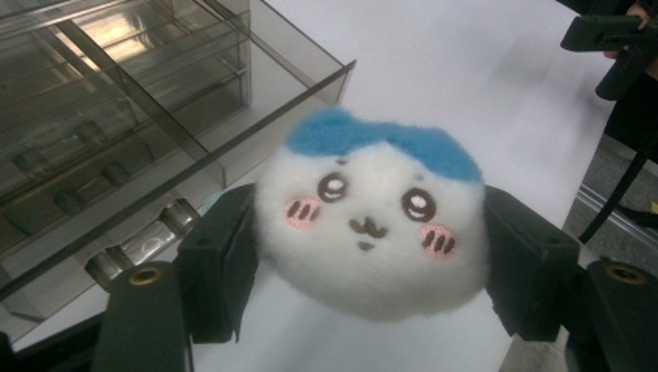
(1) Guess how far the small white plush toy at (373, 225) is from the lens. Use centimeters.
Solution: 7.4 cm
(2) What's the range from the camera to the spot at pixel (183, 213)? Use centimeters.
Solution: 11.5 cm
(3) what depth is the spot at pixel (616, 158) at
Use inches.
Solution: 60.1 in
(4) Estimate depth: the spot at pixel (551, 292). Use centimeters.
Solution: 6.5 cm
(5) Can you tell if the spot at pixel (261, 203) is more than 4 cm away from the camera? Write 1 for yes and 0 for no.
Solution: 1
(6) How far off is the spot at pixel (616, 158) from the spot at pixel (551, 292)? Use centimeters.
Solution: 194.2 cm
